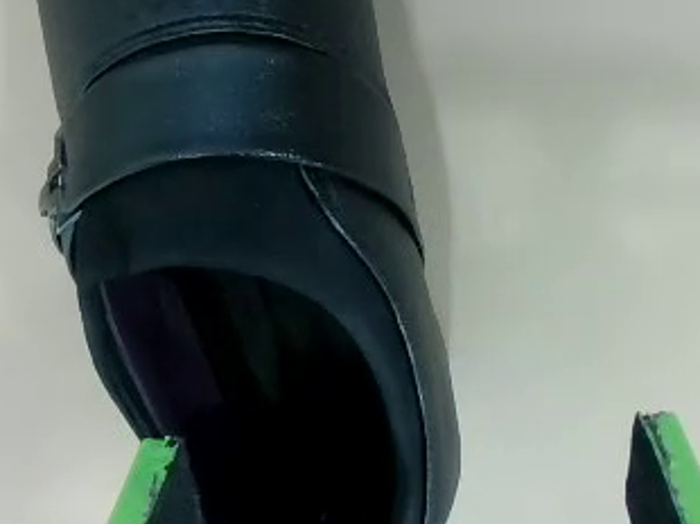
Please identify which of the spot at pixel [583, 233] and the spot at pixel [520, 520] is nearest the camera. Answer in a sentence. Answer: The spot at pixel [583, 233] is nearer.
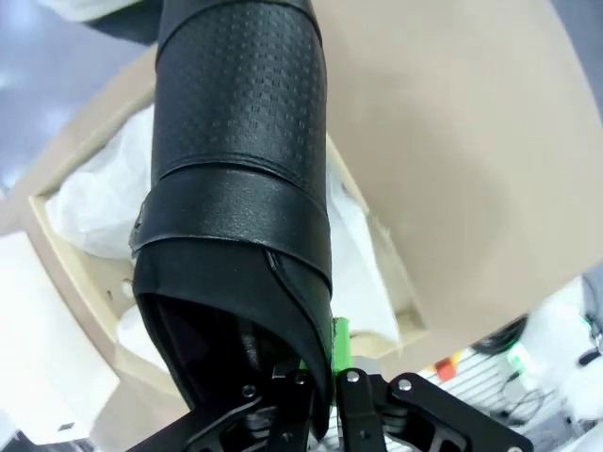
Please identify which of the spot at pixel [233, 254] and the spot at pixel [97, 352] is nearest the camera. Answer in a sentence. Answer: The spot at pixel [233, 254] is nearer.
